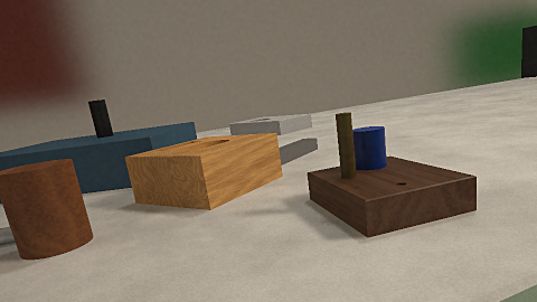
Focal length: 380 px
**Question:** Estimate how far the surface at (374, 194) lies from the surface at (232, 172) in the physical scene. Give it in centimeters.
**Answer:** 10.0

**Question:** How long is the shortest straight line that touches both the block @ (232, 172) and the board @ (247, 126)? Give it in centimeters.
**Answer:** 21.4

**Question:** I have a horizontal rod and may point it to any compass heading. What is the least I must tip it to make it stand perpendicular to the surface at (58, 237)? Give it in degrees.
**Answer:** 0

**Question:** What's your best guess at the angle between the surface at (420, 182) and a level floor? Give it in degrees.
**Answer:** 2

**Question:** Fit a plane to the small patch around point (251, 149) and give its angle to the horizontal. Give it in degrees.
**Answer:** 90

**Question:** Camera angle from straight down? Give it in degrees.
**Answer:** 81

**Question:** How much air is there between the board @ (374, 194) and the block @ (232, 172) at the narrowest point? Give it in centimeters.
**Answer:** 4.7

